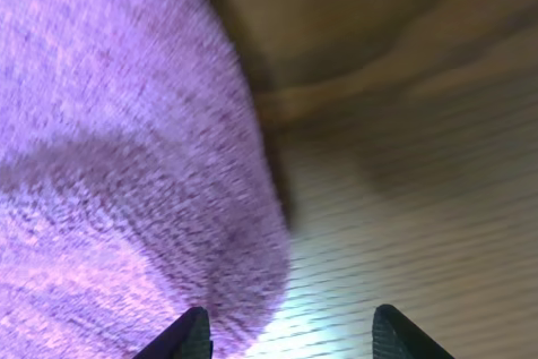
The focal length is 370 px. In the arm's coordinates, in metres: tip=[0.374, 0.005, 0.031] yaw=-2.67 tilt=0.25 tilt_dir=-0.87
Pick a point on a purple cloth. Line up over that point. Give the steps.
Purple cloth: pixel (105, 219)
Going straight down, the gripper lands at: (294, 270)
Gap right in the picture: about -0.059 m
Gap up in the picture: about 0.025 m
Picture right, in the arm's axes = (cos(yaw), sin(yaw)) = (cos(-2.67), sin(-2.67)) = (-0.891, -0.454)
Picture up, in the arm's axes = (-sin(yaw), cos(yaw)) = (0.454, -0.891)
Move = gap right * picture right + gap up * picture up = -0.059 * (-0.891, -0.454) + 0.025 * (0.454, -0.891) = (0.064, 0.005) m
Goal = tip + move = (0.374, 0.005) + (0.064, 0.005) = (0.438, 0.010) m
Distance to move = sqrt(0.064^2 + 0.005^2) = 0.064 m
Lined up to begin with (within 0.02 m)? 0.064 >= 0.02, so no
